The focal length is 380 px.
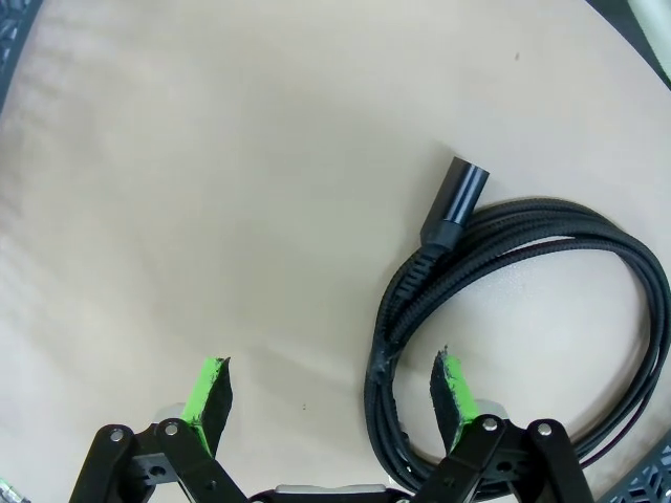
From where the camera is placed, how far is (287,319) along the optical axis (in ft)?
0.518

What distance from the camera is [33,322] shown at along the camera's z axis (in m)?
0.174

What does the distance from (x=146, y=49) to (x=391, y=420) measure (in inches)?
7.56

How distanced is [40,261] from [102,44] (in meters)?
0.117

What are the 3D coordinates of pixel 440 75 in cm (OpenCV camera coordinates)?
(3.9, -6.7, 12.4)

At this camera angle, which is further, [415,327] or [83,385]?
[83,385]

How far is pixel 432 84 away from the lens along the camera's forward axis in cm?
12.5

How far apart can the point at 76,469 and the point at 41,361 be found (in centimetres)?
11.3

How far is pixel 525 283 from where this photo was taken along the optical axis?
0.146 meters

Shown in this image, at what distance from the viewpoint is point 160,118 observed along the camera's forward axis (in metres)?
0.136

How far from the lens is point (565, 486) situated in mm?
65

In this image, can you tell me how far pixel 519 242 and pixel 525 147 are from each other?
0.037 meters

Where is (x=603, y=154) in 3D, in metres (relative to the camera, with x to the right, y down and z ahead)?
(0.113, -0.044, 0.126)

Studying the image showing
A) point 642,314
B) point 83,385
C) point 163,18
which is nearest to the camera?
point 163,18

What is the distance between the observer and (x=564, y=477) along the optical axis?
69 millimetres

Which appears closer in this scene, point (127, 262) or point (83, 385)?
point (127, 262)

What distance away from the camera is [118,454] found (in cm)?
7.8

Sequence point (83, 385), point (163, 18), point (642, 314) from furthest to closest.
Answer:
1. point (83, 385)
2. point (642, 314)
3. point (163, 18)

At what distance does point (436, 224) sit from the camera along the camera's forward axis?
12.7 centimetres

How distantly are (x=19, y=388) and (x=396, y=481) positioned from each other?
266mm

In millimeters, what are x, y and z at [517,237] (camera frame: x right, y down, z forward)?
(68, -8, 130)

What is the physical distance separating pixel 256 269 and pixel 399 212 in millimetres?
62

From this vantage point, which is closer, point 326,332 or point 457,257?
point 457,257
